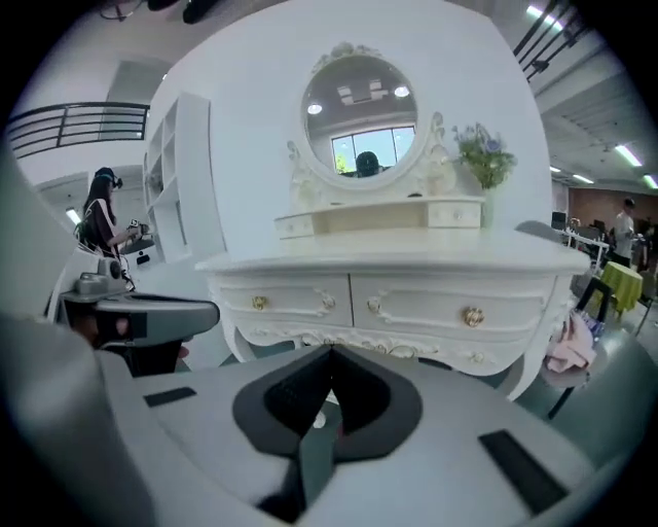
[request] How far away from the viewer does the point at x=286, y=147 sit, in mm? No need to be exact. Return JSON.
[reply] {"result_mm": 580}
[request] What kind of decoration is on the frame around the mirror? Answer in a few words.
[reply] Carved floral ornaments
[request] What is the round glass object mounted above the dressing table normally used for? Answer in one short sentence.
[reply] It is used for looking at your own reflection.
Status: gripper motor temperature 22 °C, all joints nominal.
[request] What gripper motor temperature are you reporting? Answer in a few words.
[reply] 22 °C
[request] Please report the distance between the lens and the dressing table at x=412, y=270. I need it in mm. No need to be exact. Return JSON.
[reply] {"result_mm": 191}
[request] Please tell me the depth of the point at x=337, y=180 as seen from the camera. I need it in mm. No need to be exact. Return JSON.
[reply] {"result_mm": 552}
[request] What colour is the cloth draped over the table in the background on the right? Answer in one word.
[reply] Green
